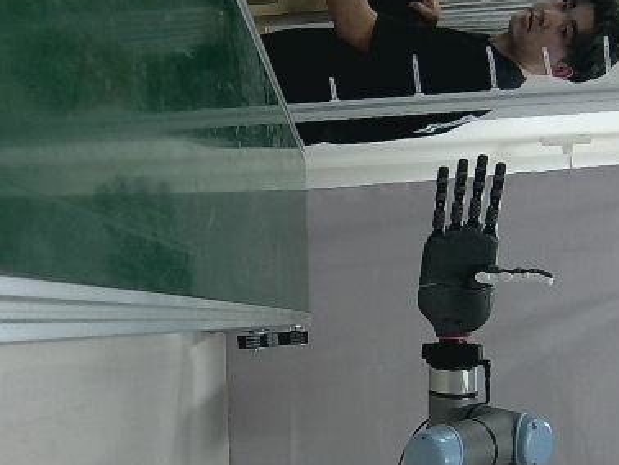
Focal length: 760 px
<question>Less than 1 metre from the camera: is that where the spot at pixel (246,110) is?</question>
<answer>yes</answer>
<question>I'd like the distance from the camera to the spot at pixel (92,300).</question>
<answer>0.266 metres or so.</answer>
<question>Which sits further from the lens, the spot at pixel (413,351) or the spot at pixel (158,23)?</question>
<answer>The spot at pixel (413,351) lies farther out.</answer>
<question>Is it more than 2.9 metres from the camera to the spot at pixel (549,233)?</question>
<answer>no</answer>
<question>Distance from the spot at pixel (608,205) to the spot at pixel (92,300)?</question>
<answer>Roughly 1.400 metres in a straight line.</answer>
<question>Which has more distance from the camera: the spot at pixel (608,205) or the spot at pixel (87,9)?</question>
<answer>Probably the spot at pixel (608,205).</answer>
